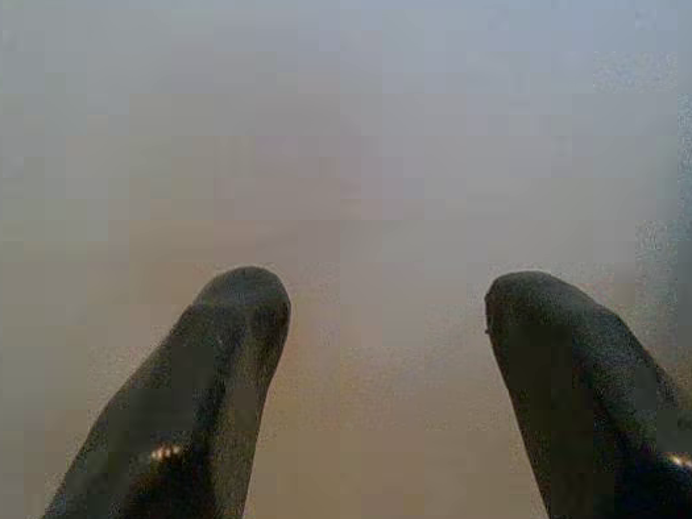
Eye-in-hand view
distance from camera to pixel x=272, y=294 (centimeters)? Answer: 9.2 centimeters
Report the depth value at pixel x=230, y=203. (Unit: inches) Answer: 12.8 inches
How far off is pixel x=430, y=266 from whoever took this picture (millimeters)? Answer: 374 millimeters
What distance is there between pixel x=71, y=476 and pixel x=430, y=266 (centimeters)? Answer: 32.7 centimeters
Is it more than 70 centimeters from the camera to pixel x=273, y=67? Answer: No
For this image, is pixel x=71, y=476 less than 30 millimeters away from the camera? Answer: No
